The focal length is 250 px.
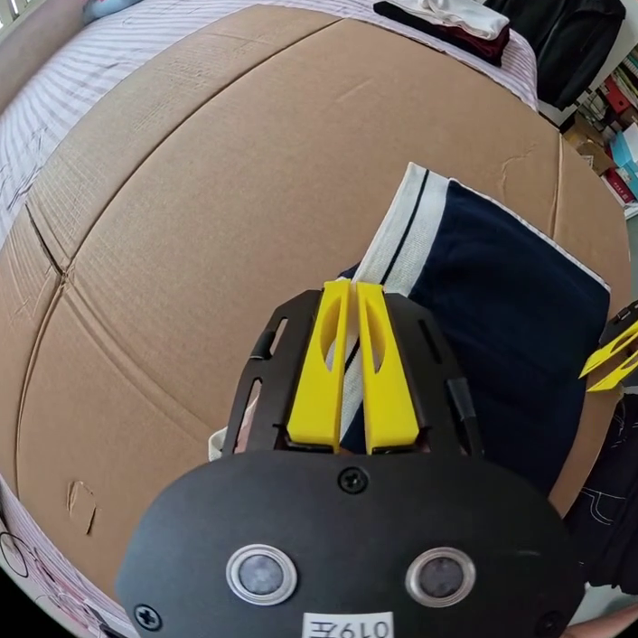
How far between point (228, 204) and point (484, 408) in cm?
34.0

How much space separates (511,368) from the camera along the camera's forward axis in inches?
8.35

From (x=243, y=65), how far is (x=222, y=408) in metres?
0.516

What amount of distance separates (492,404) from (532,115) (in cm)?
56.7

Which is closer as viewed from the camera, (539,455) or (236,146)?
(539,455)

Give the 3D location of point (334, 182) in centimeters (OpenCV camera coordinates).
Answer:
(1.6, -15.2, 25.8)

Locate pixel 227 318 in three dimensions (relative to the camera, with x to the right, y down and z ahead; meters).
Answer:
(-0.090, 0.001, 0.242)

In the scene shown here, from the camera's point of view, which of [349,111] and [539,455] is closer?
[539,455]

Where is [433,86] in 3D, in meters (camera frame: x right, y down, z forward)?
(0.188, -0.391, 0.283)

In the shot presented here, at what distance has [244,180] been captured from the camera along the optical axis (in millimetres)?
258

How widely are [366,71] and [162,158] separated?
1.149 feet

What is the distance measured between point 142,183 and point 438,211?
36.9 centimetres

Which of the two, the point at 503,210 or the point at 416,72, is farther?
the point at 416,72

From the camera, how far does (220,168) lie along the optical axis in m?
0.260

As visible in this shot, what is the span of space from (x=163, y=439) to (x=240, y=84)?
491 mm

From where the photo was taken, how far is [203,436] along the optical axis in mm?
229

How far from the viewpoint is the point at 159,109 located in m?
0.273

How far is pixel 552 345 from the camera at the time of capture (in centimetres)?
21.1

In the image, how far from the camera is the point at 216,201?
25.6 centimetres

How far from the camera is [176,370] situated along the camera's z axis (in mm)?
236

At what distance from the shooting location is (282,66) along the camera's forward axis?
28.4cm
